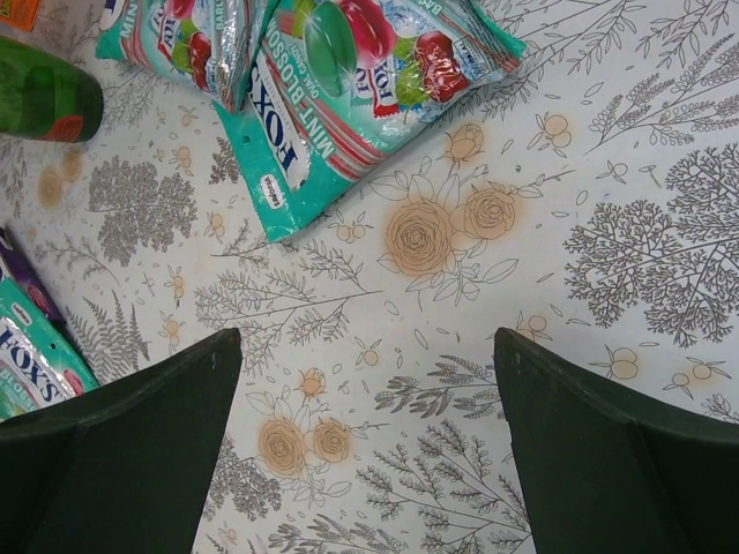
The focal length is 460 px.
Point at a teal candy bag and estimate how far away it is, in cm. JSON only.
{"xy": [352, 75], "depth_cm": 23.3}
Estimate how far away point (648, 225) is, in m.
0.20
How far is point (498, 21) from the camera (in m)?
0.23
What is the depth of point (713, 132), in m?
0.19
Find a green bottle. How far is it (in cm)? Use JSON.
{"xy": [50, 98], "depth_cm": 33.7}
